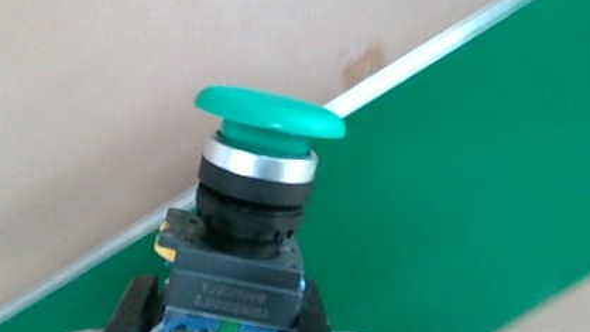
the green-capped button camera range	13.7 centimeters.
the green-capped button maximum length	3.5 centimeters.
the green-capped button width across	1.6 centimeters.
